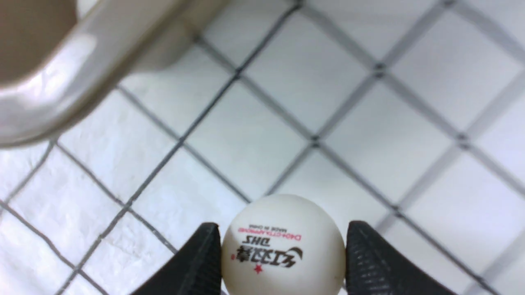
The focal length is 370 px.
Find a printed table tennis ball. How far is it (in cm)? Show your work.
Position in the image: (283, 244)
Edges: (222, 244), (343, 244)
Apparent size = 343 - 222 = 121 px
Physical size ≈ 3.6 cm
Depth = focal length · physical size / apparent size = 370 · 3.6 / 121 = 11.0 cm
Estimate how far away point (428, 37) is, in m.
0.151
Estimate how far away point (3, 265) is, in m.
0.174
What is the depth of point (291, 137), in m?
0.159
